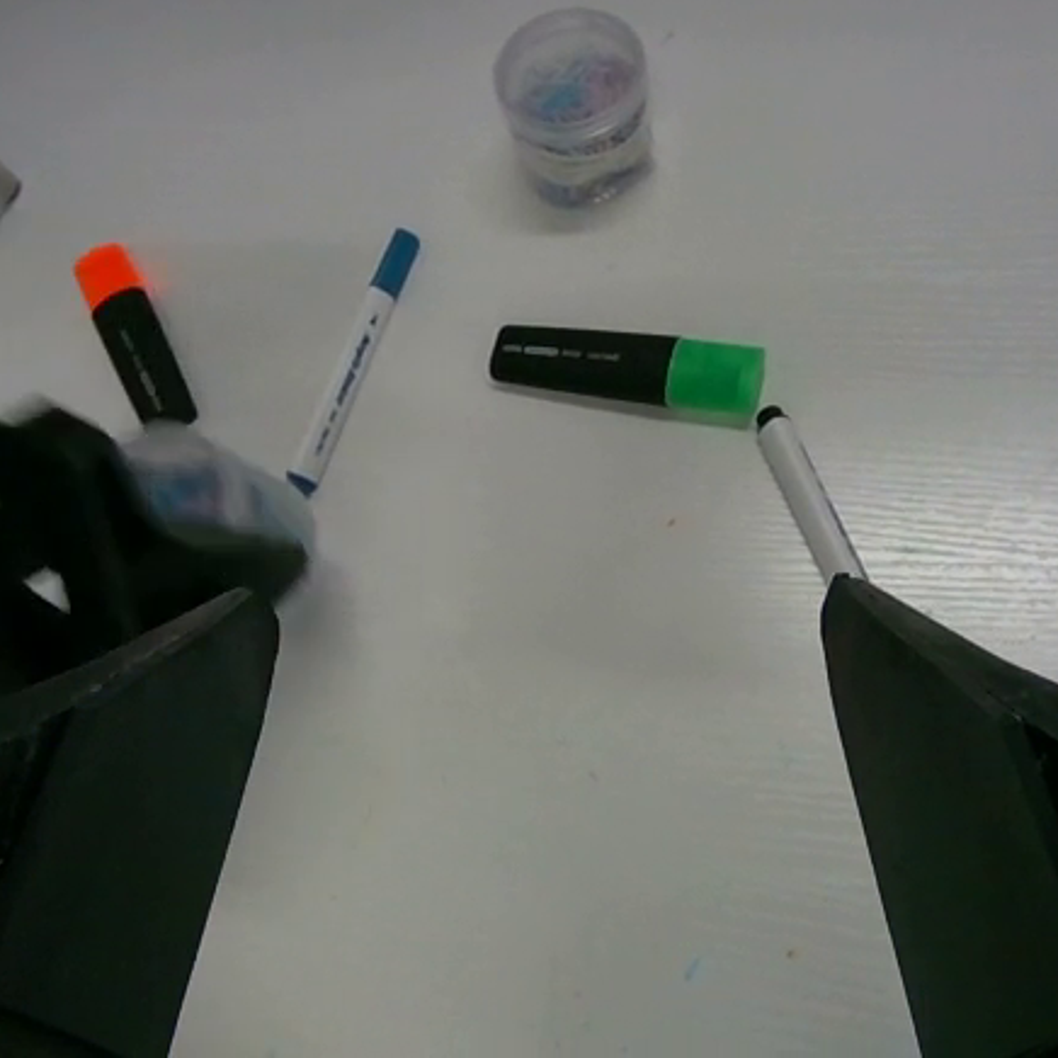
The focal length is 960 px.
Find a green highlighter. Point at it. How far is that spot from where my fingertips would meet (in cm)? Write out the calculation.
Where the fingertips would meet: at (546, 607), depth ≈ 14.9 cm
Green highlighter: at (605, 365), depth ≈ 35.6 cm
Ahead = object depth - fingertip depth = 35.6 - 14.9 = 20.7 cm
Right of the fingertips ≈ 1.5 cm
Down from the fingertips ≈ -6.3 cm
Straight-line distance = √(ahead² + right² + down²) = √(20.7² + 1.5² + (-6.3)²) = 21.7 cm
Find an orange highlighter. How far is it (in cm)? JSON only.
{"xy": [115, 292], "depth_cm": 42.9}
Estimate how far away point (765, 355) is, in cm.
34.8
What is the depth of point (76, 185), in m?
0.48
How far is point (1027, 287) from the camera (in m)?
0.34
